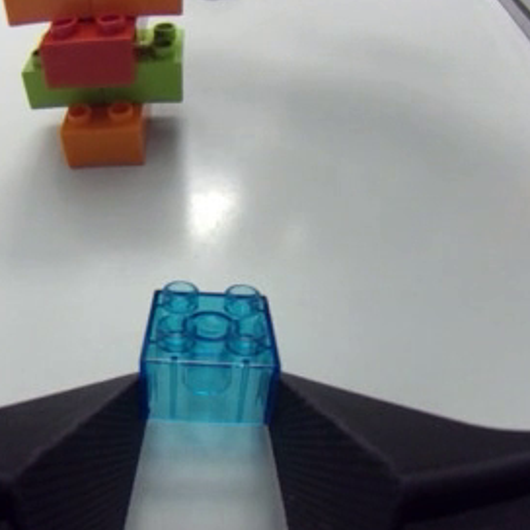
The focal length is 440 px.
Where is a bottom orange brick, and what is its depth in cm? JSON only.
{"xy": [104, 129], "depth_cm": 15.9}
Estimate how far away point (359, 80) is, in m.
0.21
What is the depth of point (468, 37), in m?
0.27
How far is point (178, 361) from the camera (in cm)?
10.2
